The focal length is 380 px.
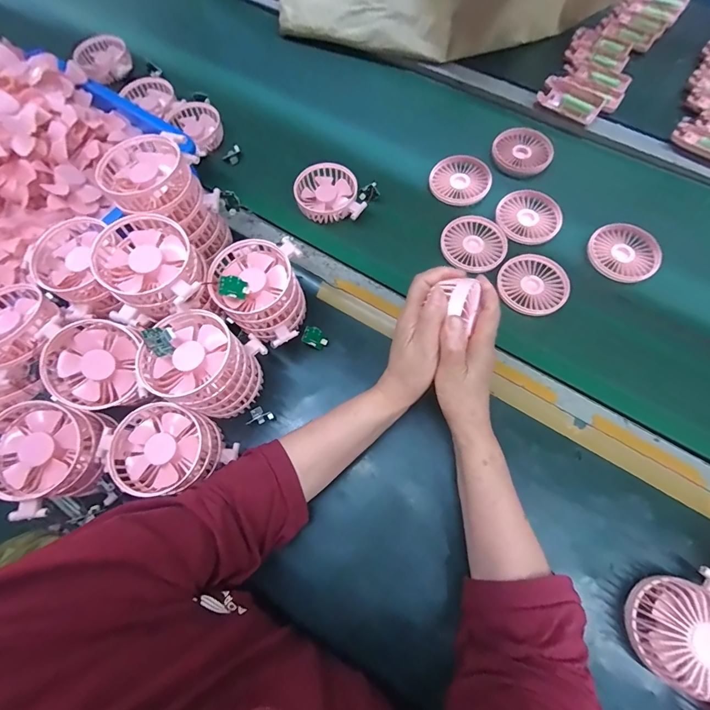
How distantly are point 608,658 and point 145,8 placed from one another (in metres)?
1.650

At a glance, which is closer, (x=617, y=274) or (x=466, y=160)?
(x=617, y=274)

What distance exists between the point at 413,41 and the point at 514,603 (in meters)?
0.826

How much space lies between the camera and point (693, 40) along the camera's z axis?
0.649 metres

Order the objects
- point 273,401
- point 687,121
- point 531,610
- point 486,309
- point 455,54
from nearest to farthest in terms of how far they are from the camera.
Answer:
point 531,610, point 486,309, point 273,401, point 687,121, point 455,54

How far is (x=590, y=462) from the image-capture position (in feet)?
1.358

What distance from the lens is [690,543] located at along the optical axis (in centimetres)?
38.2

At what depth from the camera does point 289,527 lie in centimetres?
39.1

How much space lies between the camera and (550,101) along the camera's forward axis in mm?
609

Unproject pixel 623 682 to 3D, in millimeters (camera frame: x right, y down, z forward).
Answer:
(248, 302, 347)

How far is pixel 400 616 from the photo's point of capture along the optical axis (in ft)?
1.224

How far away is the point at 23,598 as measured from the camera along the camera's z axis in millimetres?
202

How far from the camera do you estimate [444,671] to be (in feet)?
1.106

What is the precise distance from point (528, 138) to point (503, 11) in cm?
17.9

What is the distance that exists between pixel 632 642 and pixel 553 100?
0.730m

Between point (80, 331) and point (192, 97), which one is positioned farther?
point (192, 97)

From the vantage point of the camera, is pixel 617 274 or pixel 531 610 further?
pixel 617 274

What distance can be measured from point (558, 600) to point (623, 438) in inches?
7.93

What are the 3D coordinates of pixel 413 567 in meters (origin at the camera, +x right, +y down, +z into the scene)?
(0.060, 0.218, 0.385)

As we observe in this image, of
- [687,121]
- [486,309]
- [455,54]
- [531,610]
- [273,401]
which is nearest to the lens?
[531,610]

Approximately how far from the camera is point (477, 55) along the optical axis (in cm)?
63.8

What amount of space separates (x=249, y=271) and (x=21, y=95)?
422mm

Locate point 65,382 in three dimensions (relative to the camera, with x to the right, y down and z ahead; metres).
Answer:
(-0.305, 0.029, 0.395)
